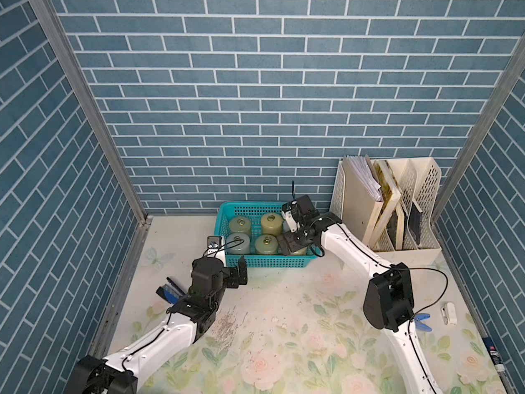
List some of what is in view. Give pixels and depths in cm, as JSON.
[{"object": "papers in organizer", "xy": [361, 166], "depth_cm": 96.3}, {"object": "yellow book in organizer", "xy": [386, 193], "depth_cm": 94.4}]
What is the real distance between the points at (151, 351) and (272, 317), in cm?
49.4
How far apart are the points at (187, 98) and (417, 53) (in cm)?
65.4
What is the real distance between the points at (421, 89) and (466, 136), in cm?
25.7
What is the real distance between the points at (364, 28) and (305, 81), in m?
0.192
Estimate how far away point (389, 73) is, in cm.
86.0
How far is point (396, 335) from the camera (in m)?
0.643
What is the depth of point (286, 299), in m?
1.004
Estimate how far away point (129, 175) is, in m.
1.119
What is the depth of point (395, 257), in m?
1.039
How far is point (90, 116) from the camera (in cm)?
92.1
